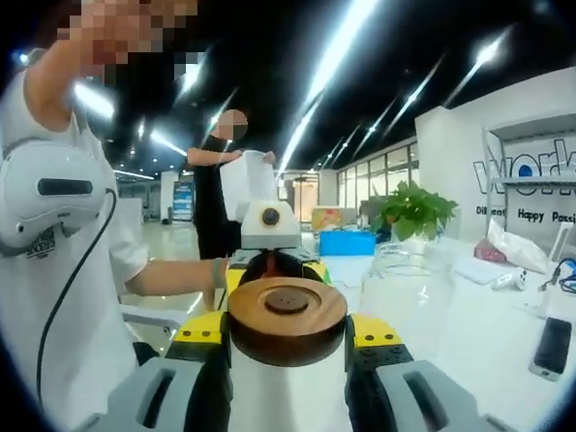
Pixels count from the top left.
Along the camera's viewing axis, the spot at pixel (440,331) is 22.6 cm out.
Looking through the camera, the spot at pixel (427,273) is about 50.1 cm away.
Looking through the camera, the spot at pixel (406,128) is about 369.4 cm away.
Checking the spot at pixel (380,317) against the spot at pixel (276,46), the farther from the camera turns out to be the spot at pixel (276,46).
